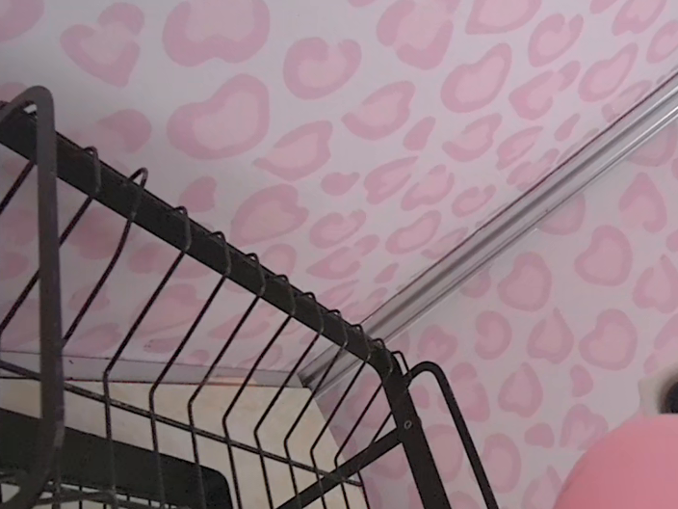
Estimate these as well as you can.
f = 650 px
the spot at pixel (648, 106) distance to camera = 73cm
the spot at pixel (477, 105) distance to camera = 62cm
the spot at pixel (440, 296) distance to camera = 84cm
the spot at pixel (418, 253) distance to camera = 79cm
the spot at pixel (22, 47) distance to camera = 41cm
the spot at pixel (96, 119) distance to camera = 47cm
